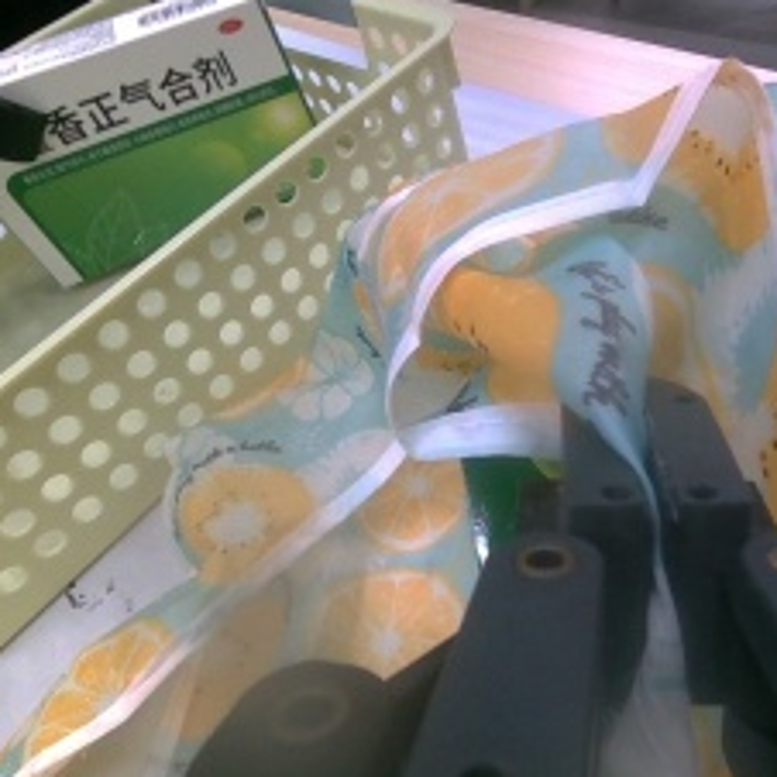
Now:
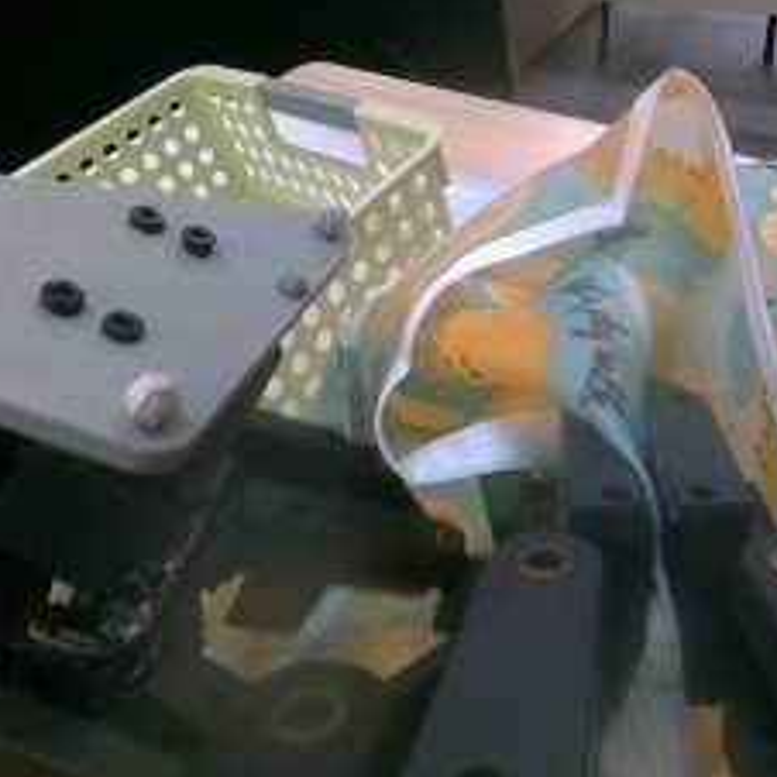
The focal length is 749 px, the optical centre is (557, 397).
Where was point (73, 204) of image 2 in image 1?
moved
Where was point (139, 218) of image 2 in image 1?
moved
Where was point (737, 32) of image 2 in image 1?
out of view
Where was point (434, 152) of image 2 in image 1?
[442, 46]
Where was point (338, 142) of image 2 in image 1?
[336, 50]
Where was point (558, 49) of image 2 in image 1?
out of view
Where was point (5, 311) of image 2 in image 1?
out of view
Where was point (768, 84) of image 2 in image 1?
out of view
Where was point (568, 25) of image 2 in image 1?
out of view
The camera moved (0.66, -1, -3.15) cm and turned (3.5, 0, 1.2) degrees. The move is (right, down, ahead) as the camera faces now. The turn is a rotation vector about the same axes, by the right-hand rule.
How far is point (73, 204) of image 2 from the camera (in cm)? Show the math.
Same point in image 1: it moved, so can't triangulate
Depth ≈ 8.8 cm
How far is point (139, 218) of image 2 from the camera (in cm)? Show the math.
Same point in image 1: it moved, so can't triangulate
Depth ≈ 9.0 cm
